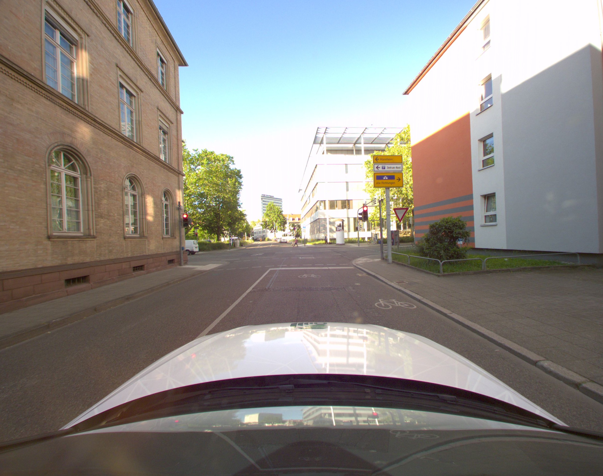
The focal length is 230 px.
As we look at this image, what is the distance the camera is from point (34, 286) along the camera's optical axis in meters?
5.87

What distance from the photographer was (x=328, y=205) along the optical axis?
142 feet

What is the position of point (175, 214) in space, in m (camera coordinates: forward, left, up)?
(14.12, 8.12, 1.36)

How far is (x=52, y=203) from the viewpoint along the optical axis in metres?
6.49

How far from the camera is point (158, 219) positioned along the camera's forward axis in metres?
12.1

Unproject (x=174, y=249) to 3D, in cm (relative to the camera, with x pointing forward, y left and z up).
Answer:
(1367, 798, -77)

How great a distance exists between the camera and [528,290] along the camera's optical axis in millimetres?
5272

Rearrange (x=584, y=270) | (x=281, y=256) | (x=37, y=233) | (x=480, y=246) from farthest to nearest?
1. (x=281, y=256)
2. (x=480, y=246)
3. (x=584, y=270)
4. (x=37, y=233)

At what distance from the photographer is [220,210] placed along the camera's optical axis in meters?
39.5

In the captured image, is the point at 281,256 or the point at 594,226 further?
the point at 281,256

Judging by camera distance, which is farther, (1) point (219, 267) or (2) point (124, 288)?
(1) point (219, 267)

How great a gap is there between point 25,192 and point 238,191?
31059mm

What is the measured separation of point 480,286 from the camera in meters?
5.88

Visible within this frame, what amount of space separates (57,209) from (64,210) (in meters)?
0.14

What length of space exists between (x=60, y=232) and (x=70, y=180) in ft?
6.27

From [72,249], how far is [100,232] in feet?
4.14

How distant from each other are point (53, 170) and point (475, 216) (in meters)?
17.1

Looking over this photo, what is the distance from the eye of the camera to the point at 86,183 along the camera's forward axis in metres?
7.76

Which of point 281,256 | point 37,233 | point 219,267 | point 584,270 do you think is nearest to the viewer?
point 37,233

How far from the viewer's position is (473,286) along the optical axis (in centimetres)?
603

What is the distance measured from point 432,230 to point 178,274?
11.3 metres

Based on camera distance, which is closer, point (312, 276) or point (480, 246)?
point (312, 276)

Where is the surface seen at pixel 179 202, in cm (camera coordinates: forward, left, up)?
(1419, 791, 212)
